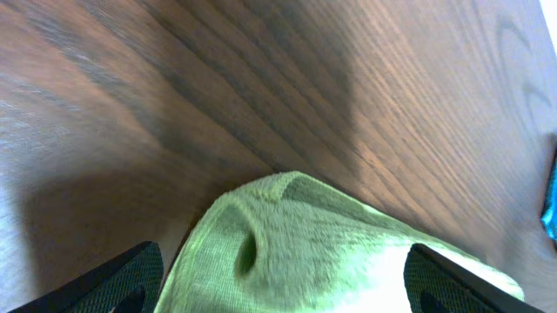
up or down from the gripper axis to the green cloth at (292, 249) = Down
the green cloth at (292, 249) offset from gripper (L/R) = Right 0.7cm
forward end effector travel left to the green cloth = 3.4cm
